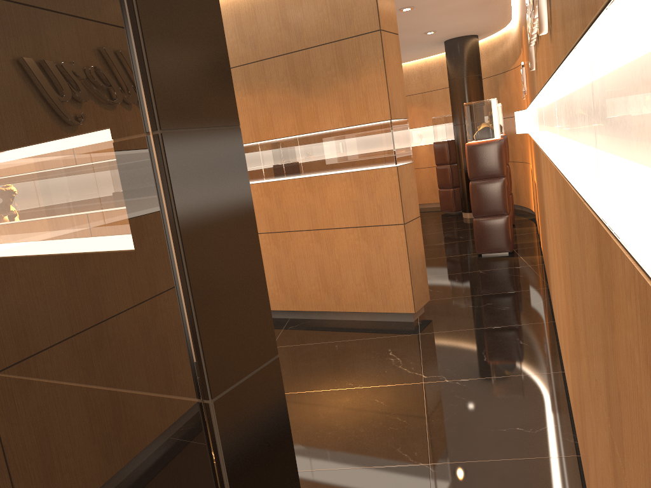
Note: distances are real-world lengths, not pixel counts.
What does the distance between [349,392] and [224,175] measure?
7.95ft

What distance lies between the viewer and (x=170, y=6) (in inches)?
69.4

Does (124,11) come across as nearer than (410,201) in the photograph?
Yes

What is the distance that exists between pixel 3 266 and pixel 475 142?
666cm

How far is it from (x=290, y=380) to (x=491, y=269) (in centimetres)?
337

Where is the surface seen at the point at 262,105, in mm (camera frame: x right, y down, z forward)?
(-606, -1345, 5460)

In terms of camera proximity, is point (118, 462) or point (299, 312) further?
point (299, 312)

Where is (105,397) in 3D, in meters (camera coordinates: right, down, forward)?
(-0.56, 0.39, 1.44)

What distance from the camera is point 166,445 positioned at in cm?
165

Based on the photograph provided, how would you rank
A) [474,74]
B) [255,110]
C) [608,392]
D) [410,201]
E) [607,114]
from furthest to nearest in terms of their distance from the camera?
[474,74] → [255,110] → [410,201] → [608,392] → [607,114]

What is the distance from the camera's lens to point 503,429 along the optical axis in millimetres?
3171

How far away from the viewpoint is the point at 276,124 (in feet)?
17.8

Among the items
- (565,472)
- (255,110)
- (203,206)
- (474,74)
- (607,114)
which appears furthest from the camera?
(474,74)

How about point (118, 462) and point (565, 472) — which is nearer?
point (118, 462)

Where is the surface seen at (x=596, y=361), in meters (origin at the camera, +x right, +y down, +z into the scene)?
(0.75, 0.32, 1.56)

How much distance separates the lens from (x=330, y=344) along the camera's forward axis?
4.96 meters

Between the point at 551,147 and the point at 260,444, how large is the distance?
6.81 ft

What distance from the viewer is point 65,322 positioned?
133cm

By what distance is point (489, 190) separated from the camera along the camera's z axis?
7.23m

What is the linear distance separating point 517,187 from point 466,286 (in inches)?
207

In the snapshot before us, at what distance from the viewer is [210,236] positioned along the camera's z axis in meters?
1.88

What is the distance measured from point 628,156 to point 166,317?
131cm

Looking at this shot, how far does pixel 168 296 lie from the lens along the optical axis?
1.72 metres
